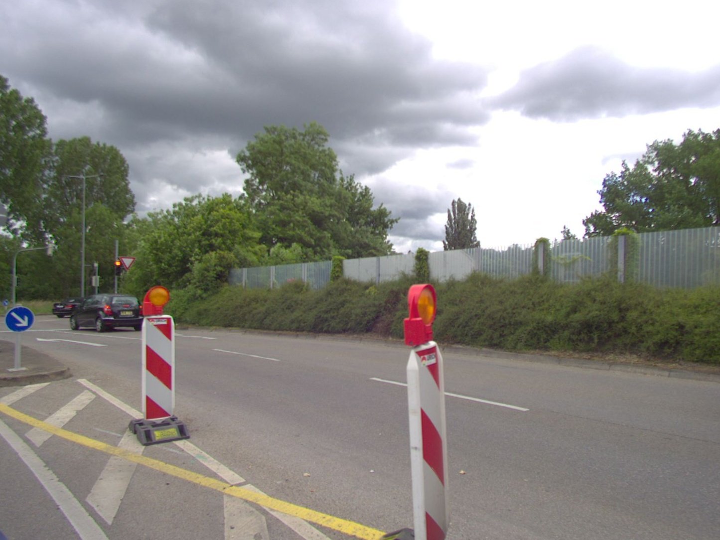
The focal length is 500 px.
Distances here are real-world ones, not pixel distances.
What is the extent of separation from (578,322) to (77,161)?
254 ft

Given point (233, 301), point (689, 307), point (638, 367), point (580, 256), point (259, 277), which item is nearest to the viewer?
point (638, 367)

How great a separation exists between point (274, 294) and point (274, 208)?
13.4 metres

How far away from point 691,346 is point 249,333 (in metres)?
12.5

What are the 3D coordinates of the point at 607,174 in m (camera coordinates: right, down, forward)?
(15.06, -5.68, 29.97)

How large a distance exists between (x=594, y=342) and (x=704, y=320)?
6.49 feet

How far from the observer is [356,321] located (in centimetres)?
1525

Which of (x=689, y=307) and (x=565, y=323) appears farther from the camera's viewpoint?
(x=565, y=323)

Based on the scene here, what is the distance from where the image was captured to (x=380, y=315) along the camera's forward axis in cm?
1478

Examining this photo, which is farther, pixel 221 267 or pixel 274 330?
pixel 221 267

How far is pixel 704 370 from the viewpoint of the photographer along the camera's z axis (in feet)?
25.5

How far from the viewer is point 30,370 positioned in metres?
7.74

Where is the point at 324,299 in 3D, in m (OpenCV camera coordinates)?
(-1.21, 0.94, 16.63)

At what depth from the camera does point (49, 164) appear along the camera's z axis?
73980mm

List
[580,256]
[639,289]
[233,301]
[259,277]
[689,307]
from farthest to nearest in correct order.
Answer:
[259,277]
[233,301]
[580,256]
[639,289]
[689,307]

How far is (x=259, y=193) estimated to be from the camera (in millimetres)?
33887

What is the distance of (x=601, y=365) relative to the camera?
877 cm

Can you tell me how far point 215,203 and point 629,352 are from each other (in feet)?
75.2

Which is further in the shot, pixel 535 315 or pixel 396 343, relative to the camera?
pixel 396 343

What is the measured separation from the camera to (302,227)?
32.5 m

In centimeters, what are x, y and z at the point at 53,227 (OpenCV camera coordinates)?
(-4163, -551, 6890)

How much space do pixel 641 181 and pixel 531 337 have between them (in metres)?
22.6

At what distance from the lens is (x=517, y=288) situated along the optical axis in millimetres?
12128
